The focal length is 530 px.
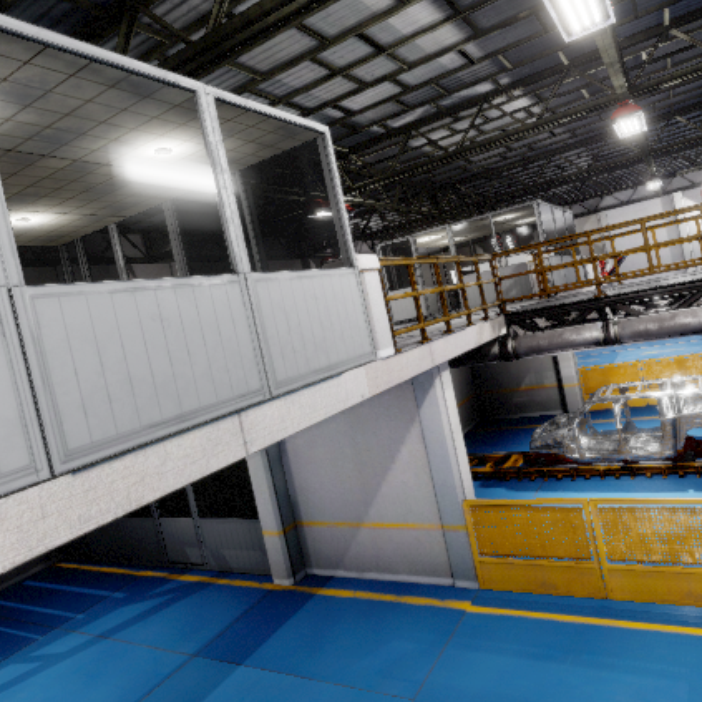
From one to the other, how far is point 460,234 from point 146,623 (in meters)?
16.1

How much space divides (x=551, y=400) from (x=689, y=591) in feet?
37.9

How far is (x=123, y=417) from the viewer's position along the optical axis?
12.9 ft

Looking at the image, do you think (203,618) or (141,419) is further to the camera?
(203,618)

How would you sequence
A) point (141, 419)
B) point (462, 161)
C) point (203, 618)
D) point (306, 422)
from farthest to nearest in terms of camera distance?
1. point (462, 161)
2. point (203, 618)
3. point (306, 422)
4. point (141, 419)

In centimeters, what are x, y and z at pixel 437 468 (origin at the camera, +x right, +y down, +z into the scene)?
(147, 193, 880)

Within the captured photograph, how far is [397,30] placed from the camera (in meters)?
8.33

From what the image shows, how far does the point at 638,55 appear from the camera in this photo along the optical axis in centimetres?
1094

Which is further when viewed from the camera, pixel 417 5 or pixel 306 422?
pixel 417 5

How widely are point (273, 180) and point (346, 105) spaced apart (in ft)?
8.63

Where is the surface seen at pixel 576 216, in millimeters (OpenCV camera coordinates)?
(14116, -8407, 31547)

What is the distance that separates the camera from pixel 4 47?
12.6 ft

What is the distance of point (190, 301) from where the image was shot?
4.52 m

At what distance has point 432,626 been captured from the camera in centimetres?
810

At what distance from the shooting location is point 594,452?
12496mm

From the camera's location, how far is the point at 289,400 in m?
5.32

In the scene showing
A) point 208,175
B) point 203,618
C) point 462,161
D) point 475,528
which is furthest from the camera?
point 462,161

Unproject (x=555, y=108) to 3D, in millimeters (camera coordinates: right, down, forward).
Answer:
(5463, -6470, 13426)

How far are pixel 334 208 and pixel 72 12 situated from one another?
4.01 metres

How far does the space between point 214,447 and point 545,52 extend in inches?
392

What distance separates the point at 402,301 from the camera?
18532 millimetres

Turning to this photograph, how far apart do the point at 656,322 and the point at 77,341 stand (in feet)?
30.1
